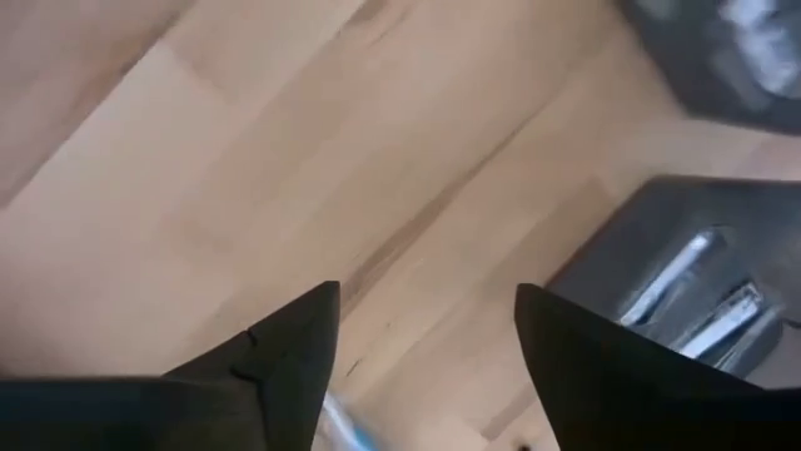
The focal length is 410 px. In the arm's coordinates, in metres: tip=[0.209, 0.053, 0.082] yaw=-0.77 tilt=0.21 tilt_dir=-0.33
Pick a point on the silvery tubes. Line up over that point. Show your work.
Silvery tubes: at (719, 326)
Going straight down, the gripper lands at: (380, 214)
Gap right in the picture ~ 0.215 m
Gap up in the picture ~ -0.080 m
Picture right, in the arm's axes = (cos(yaw), sin(yaw)) = (cos(-0.77), sin(-0.77)) = (0.718, -0.696)
Picture up, in the arm's axes = (-sin(yaw), cos(yaw)) = (0.696, 0.718)
Move = gap right * picture right + gap up * picture up = 0.215 * (0.718, -0.696) + (-0.080) * (0.696, 0.718) = (0.099, -0.207) m
New position = tip + move = (0.209, 0.053) + (0.099, -0.207) = (0.308, -0.154) m
Distance to move = sqrt(0.099**2 + (-0.207)**2) = 0.229 m
Lined up to begin with (within 0.02 m)? 0.229 >= 0.02, so no
